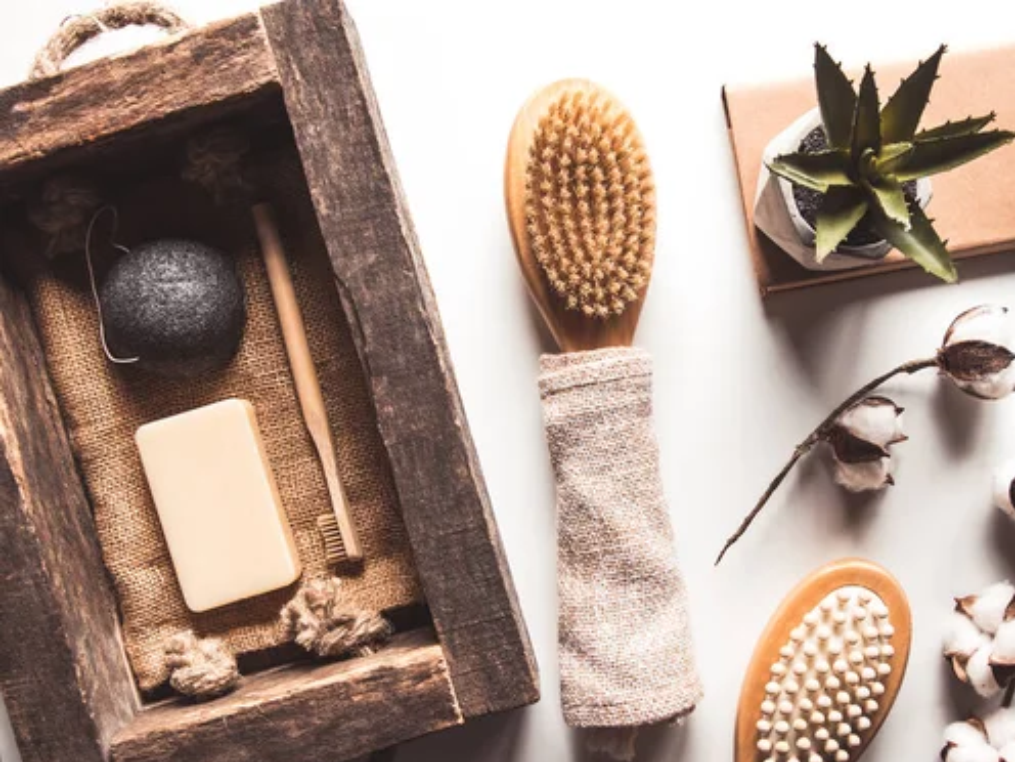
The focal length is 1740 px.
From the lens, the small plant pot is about 85.7 centimetres away.
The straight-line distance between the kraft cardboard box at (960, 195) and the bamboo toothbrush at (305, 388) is 35.5 centimetres.
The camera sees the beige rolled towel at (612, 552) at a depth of 88.4 centimetres.
